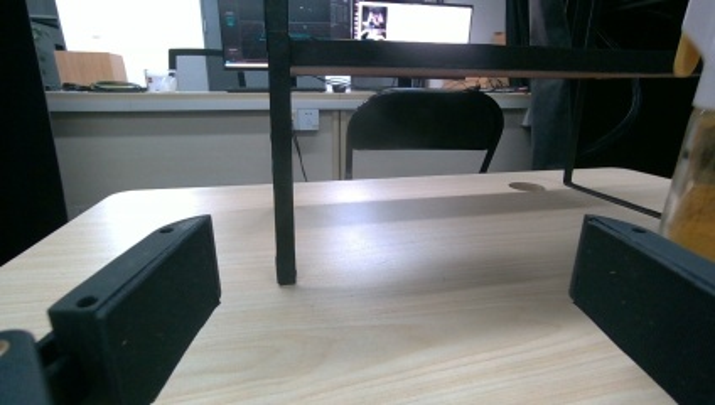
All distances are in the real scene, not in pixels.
Input: Judging from the image, how far is the spot at pixel 100,90 from the spot at pixel 682,98?
Output: 205.1cm
Input: Find the shelf rack. Give the pixel, then the depth in cm.
Output: 280,169, 24.1cm
